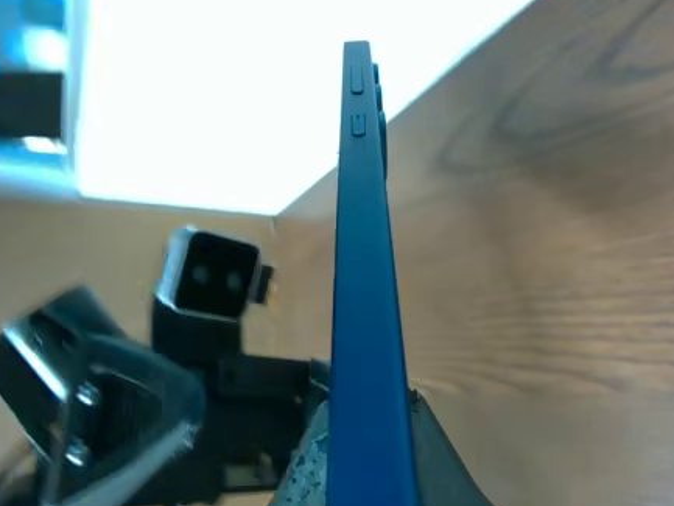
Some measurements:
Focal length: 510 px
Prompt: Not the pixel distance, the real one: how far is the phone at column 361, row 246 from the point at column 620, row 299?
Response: 340 millimetres

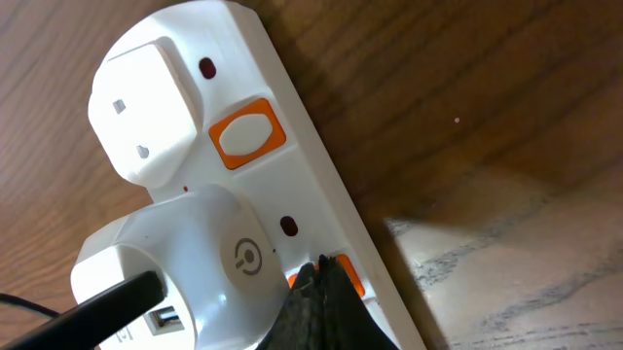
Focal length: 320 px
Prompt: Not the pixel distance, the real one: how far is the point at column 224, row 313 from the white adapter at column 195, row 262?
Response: 14 millimetres

